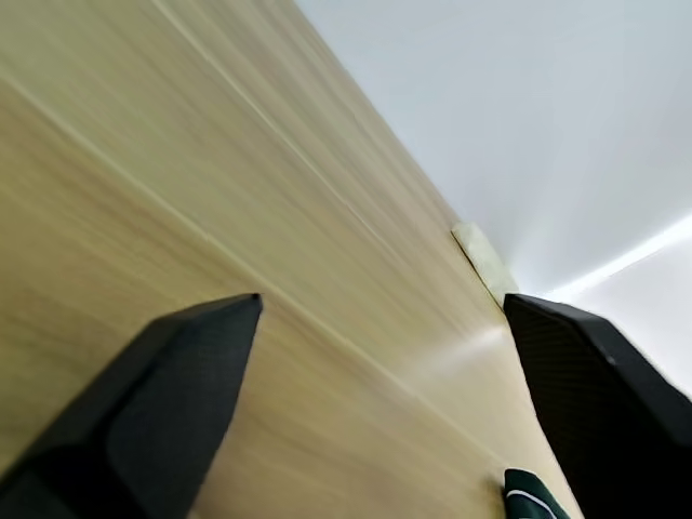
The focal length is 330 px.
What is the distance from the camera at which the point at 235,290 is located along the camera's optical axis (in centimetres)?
12.5

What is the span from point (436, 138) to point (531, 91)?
0.161 metres

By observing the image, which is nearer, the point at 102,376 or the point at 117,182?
the point at 102,376

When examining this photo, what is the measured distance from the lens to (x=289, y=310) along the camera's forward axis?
0.143 m

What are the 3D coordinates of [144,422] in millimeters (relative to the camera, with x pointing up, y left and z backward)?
(-23, 33, -52)

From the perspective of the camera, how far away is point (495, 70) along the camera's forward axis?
1.692ft

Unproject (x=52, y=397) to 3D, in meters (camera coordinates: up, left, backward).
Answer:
(-0.025, 0.063, -0.068)

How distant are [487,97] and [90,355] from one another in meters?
0.625

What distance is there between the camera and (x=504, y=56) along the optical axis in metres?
0.504

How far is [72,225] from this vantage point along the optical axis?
9.0cm

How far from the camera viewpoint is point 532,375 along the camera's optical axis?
83mm

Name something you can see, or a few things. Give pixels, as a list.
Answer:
- T-shirt (530, 498)

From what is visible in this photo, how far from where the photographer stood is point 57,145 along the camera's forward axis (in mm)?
97

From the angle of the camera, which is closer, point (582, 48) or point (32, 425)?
point (32, 425)

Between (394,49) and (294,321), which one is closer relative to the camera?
(294,321)

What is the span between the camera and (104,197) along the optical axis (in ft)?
0.332

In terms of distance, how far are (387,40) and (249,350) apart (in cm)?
55.5

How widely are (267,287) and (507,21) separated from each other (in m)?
0.568
